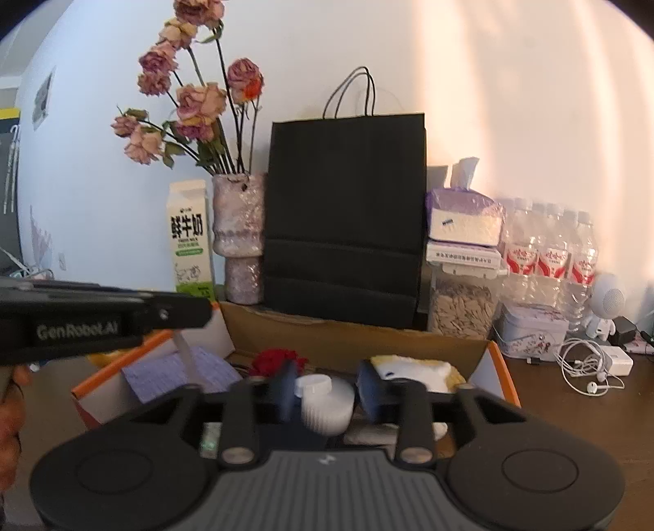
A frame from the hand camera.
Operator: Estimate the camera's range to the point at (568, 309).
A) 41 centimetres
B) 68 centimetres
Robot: A) 41 centimetres
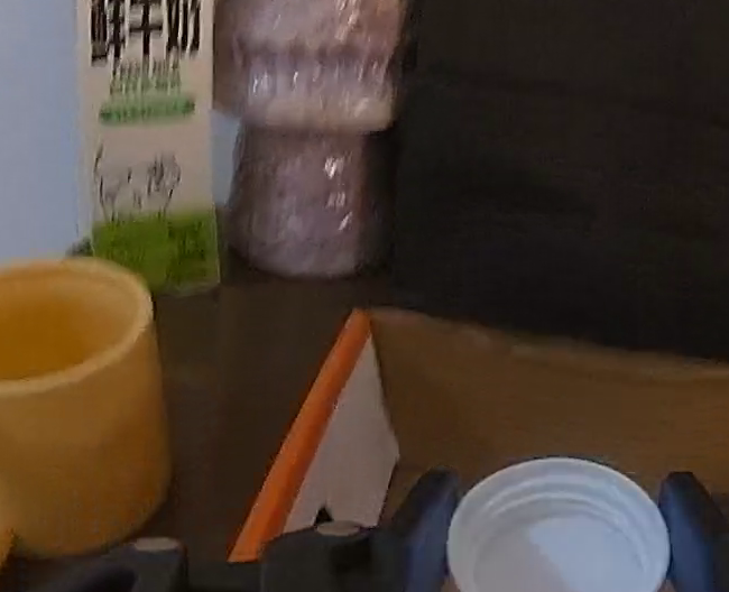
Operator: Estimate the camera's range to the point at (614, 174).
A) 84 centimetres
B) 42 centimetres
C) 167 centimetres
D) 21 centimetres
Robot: B) 42 centimetres
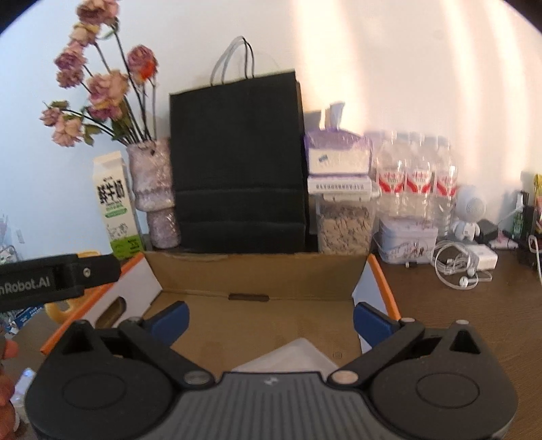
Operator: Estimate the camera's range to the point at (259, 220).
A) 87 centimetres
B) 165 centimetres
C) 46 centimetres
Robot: C) 46 centimetres
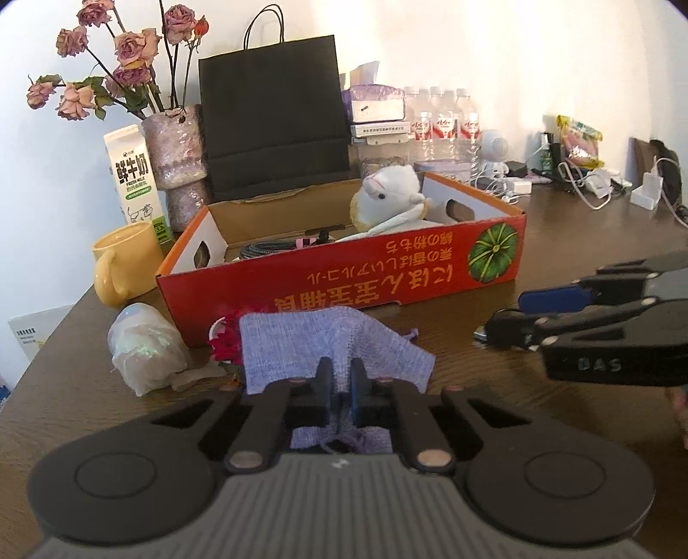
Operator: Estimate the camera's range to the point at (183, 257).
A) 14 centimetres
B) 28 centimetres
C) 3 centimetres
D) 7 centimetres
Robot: B) 28 centimetres
